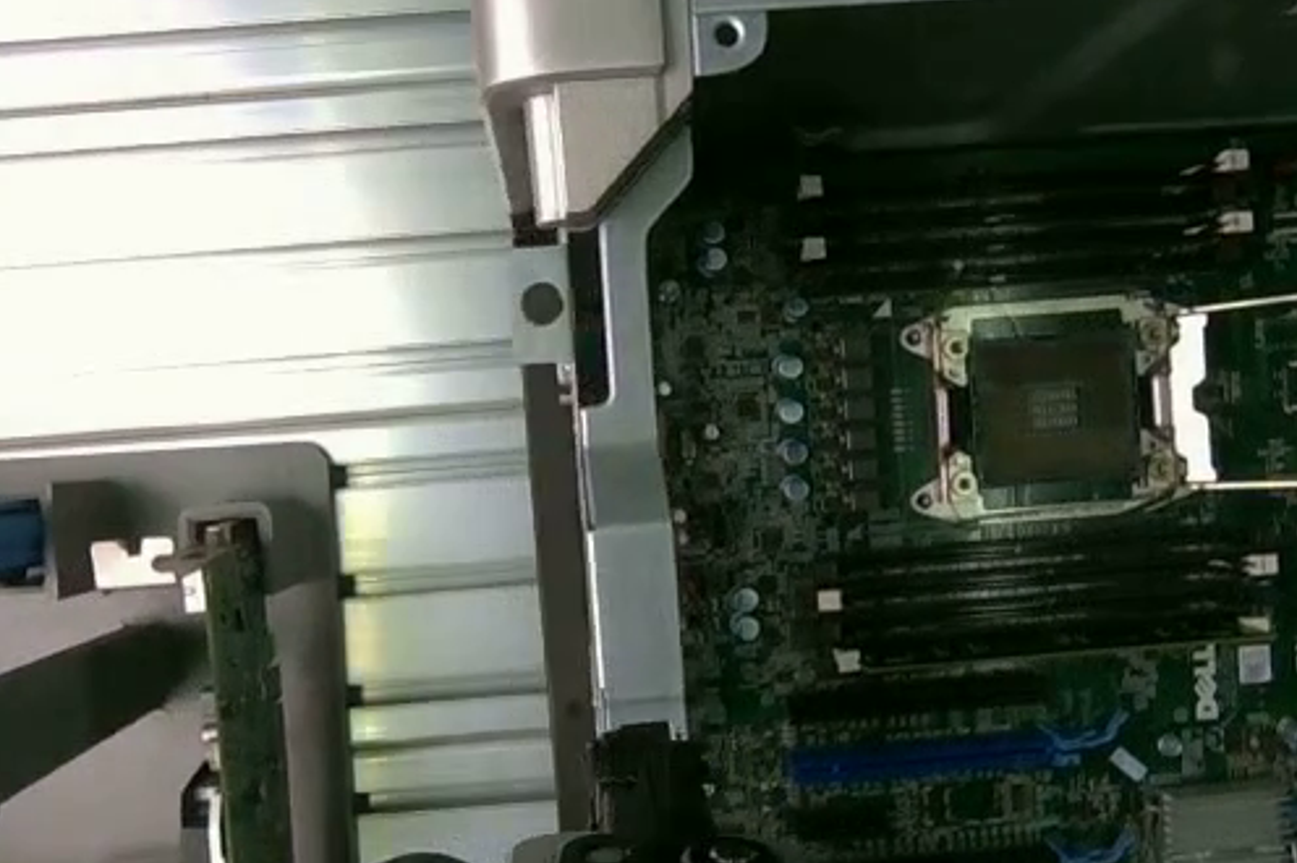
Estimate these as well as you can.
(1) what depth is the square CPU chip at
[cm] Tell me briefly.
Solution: 35.5 centimetres from the camera.
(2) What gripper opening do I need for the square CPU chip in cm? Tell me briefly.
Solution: Roughly 5.7 centimetres.
